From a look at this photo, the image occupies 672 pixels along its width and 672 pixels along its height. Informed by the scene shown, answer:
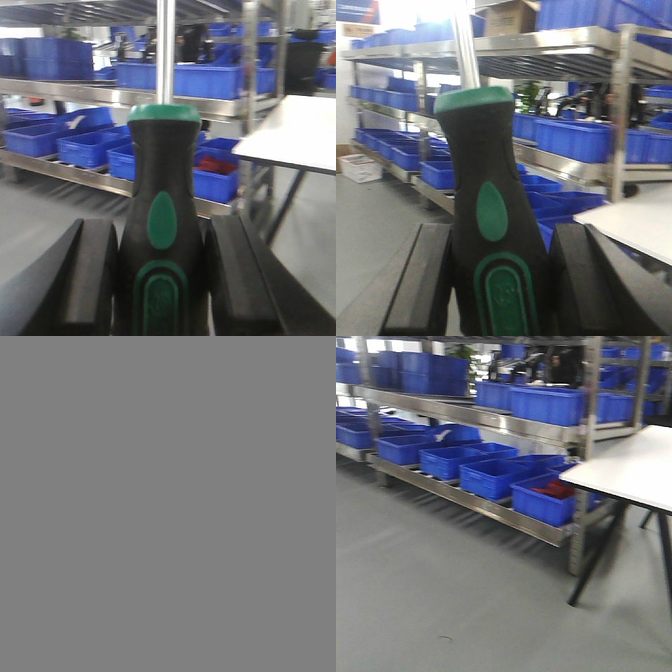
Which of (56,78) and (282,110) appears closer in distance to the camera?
(282,110)

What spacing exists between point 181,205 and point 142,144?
0.023 m

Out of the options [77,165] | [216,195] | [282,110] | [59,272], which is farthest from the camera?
[77,165]

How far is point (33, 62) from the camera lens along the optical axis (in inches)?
97.75

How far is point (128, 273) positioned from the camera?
100 mm

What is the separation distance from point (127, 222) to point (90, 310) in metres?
0.037

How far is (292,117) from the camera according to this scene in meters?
1.841

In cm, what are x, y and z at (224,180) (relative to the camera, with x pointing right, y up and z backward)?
(27.3, -6.3, -168.3)

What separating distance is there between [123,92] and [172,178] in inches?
66.85

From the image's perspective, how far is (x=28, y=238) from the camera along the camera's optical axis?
2064mm

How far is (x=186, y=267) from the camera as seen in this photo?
0.329 ft

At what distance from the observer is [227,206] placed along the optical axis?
67.05 inches

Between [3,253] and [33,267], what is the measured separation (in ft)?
6.894

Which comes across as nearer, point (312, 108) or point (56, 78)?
point (312, 108)

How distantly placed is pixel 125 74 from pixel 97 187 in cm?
69.5

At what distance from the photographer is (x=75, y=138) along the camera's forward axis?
2384mm

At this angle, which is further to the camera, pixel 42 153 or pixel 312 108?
pixel 42 153

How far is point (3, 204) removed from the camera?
2445 mm

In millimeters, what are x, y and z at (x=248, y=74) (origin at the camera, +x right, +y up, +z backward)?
(357, 416, -1534)

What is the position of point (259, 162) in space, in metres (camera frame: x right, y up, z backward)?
(0.360, 0.024, -1.372)

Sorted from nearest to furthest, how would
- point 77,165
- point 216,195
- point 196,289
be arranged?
point 196,289 < point 216,195 < point 77,165

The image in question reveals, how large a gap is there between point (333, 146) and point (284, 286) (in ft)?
4.969

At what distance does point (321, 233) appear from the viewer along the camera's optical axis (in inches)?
79.82
